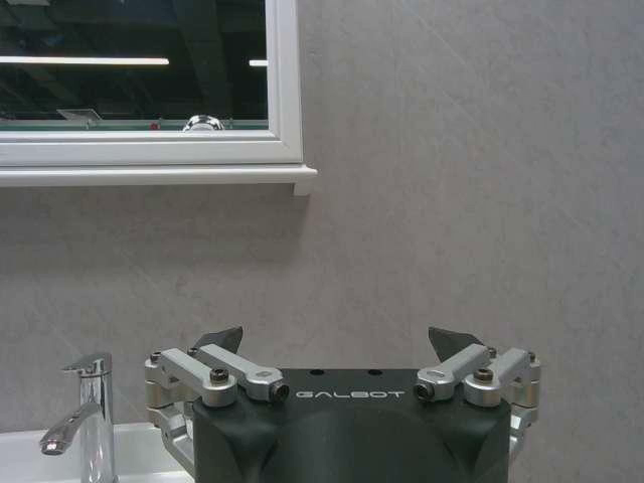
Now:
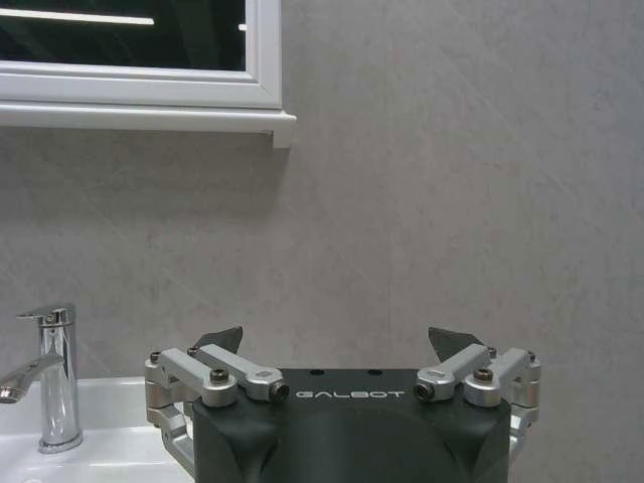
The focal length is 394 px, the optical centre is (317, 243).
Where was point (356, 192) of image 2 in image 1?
[375, 235]
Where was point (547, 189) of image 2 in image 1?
[561, 225]
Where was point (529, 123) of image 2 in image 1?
[540, 161]
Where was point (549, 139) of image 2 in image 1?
[560, 176]
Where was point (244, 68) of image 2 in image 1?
[266, 127]
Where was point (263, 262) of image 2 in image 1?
[287, 305]
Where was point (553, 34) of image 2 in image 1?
[558, 77]
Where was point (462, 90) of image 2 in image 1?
[472, 133]
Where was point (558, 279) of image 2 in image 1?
[578, 312]
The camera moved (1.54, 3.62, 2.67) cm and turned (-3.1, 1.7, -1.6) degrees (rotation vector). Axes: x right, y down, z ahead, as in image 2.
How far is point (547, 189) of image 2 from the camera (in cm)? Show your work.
Same point in image 1: (561, 225)
Lens distortion: small
Corrected for the turn = (561, 225) rotated by (3.1, -1.7, 1.6) degrees = (547, 211)
Parallax in y = 211 - 189 = 22 px
Pixels from centre = 211 - 243 = -32 px
Depth = (focal length · move down - pixels from centre · move ahead) / parallax = (394 · 3.62 - (-32) · 2.67) / 22 = (1426.28 - (-85.44)) / 22 = 1511.72 / 22 = 68.7 cm
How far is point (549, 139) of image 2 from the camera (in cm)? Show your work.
Same point in image 1: (560, 176)
Lens distortion: small
Corrected for the turn = (560, 176) rotated by (3.1, -1.7, 1.6) degrees = (549, 162)
Parallax in y = 162 - 139 = 23 px
Pixels from centre = 162 - 243 = -81 px
Depth = (focal length · move down - pixels from centre · move ahead) / parallax = (394 · 3.62 - (-81) · 2.67) / 23 = (1426.28 - (-216.27)) / 23 = 1642.55 / 23 = 71.4 cm
